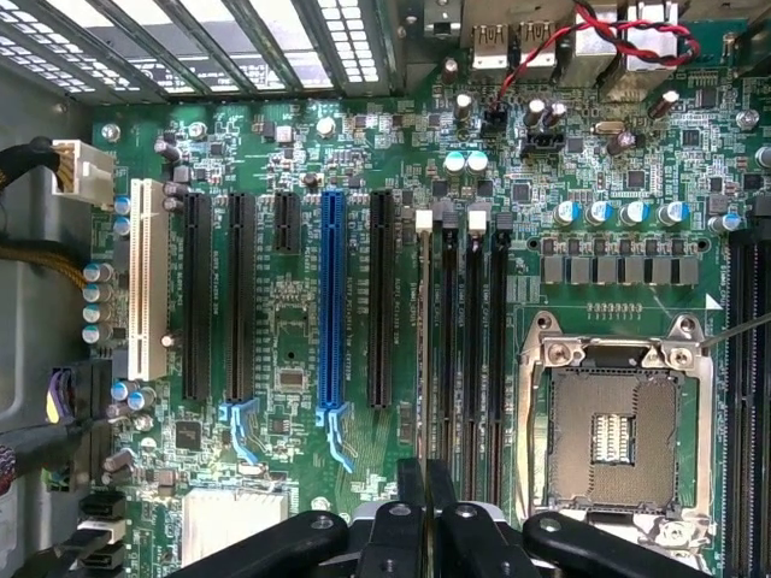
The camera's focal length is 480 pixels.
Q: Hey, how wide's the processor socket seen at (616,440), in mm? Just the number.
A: 49
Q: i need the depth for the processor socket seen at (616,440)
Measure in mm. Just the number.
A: 193
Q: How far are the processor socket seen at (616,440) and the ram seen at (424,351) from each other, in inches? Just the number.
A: 3
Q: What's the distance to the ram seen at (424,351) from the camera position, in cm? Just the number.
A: 20
